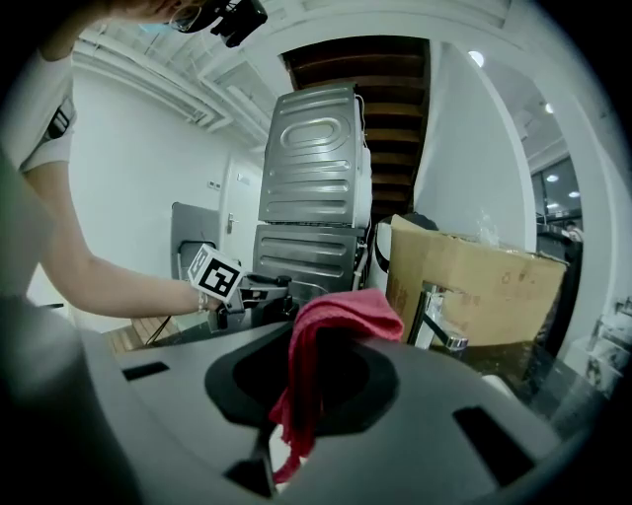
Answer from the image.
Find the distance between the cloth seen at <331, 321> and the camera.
8.5 cm

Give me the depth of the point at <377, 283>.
114.4 cm

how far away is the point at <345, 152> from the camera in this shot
57.5 cm

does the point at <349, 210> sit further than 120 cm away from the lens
no

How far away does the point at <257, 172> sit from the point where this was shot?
261.4 cm

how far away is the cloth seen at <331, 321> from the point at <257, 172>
314.1 cm

